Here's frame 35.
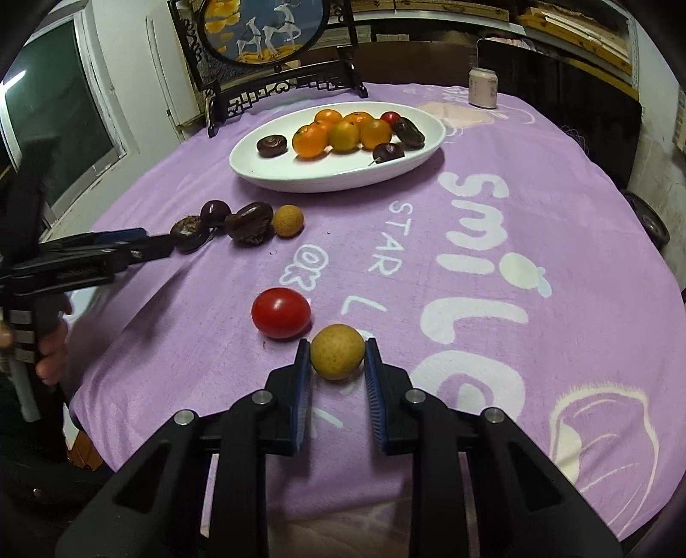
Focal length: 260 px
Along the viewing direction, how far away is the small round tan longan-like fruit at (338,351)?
Maybe 10.8 centimetres.
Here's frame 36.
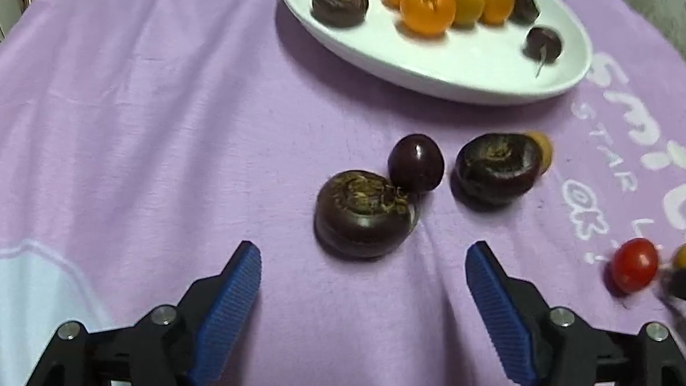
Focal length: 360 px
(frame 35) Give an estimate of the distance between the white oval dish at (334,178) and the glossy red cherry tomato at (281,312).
Roughly 11.8 centimetres.
